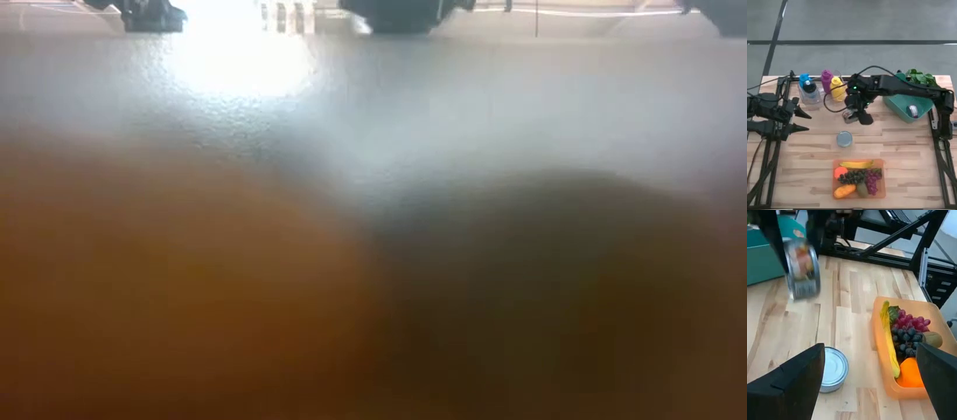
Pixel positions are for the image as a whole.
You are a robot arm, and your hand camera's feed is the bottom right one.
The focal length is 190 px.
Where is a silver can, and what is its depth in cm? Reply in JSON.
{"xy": [831, 369], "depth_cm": 36.1}
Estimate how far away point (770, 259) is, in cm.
49.2
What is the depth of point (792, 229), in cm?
60.4
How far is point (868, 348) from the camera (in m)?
0.46
